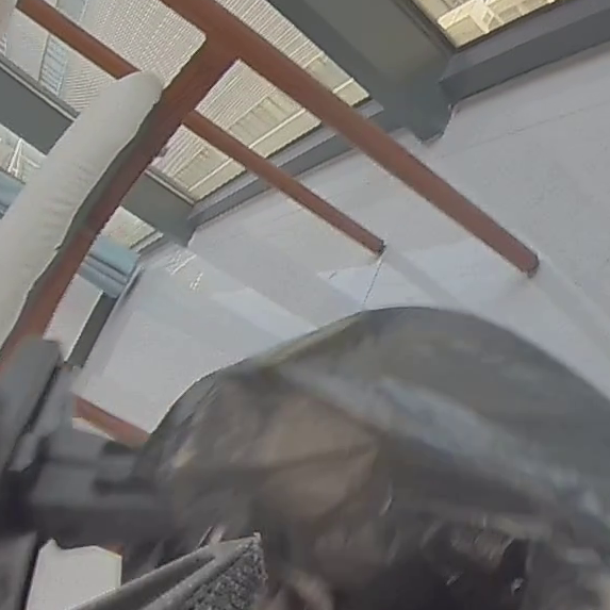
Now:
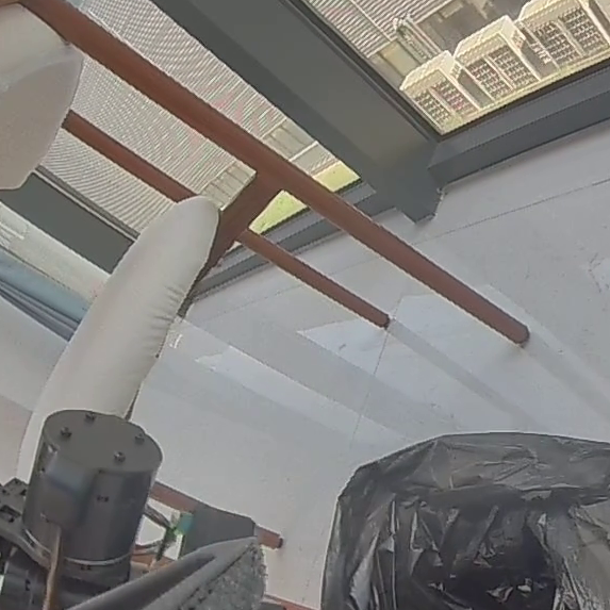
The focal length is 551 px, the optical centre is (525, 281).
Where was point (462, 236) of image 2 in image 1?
[472, 155]
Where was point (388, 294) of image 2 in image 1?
[385, 219]
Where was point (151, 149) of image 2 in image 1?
[148, 64]
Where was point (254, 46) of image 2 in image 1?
out of view
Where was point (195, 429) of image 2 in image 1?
[182, 364]
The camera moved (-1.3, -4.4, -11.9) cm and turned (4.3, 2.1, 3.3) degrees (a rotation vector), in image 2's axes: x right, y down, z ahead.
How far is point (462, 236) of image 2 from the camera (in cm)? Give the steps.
Match in image 1: (472, 155)
Lens distortion: small
Without the rotation = (472, 155) rotated by (-4.3, -2.1, -3.3) degrees = (446, 201)
Shift in y = 201 - 236 = -35 px
Pixels from centre = 201 - 281 = -80 px
Depth = (focal length × move down - pixels from centre × move ahead) / shift = (551 × (-4.4) - (-80) × (-11.9)) / (-35) = (-2424.4 - 952) / (-35) = -3376.4 / (-35) = 96.5 cm
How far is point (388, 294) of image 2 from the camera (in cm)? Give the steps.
Match in image 1: (385, 219)
Lens distortion: small
Without the rotation = (385, 219) rotated by (-4.3, -2.1, -3.3) degrees = (362, 269)
Shift in x = 362 - 388 = -26 px
Pixels from centre = 362 - 525 = -163 px
Depth = (focal length × move right - pixels from centre × move ahead) / shift = (551 × (-1.3) - (-163) × (-11.9)) / (-26) = (-716.3 - 1939.7) / (-26) = -2656 / (-26) = 102.2 cm
